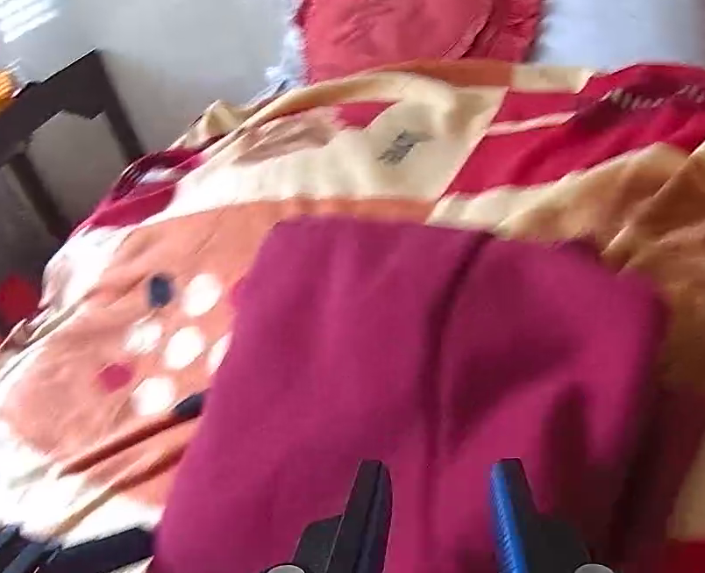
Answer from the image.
Guess how far the surface at (x=424, y=82) is from the lens. In meters, please. Number only.
0.495

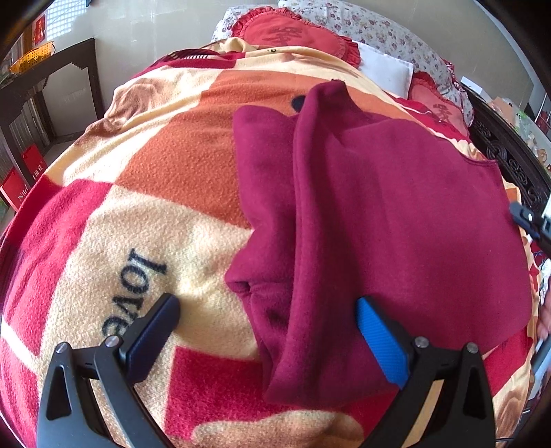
Guess how far the surface at (x=424, y=222) is from the lens. In meters, please. Number only.
0.120

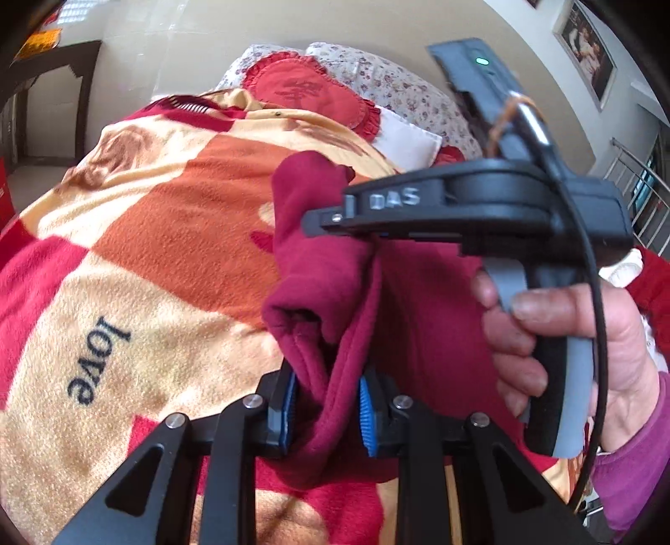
Guess how far the surface at (x=350, y=387) is from the lens. In meters, please. Number only.
0.090

